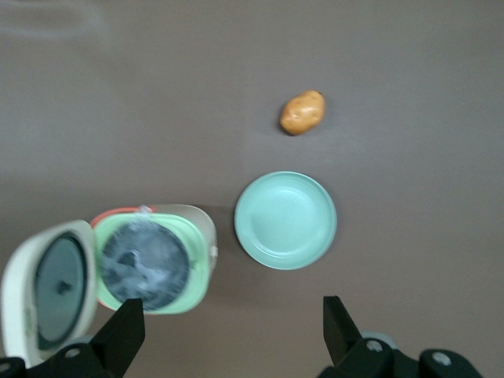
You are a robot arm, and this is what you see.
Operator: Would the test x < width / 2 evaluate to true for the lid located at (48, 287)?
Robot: yes
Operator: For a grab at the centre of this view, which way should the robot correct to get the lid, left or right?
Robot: left
